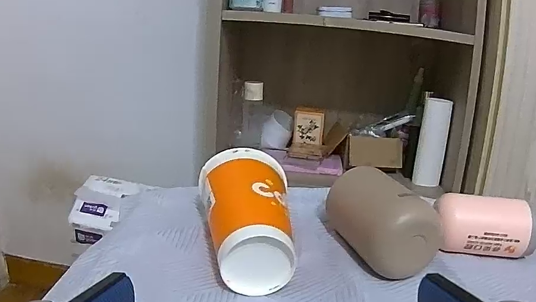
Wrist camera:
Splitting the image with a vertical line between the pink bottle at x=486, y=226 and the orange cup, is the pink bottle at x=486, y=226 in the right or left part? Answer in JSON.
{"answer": "right"}
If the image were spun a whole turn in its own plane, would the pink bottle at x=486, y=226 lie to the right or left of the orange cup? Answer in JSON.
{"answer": "right"}
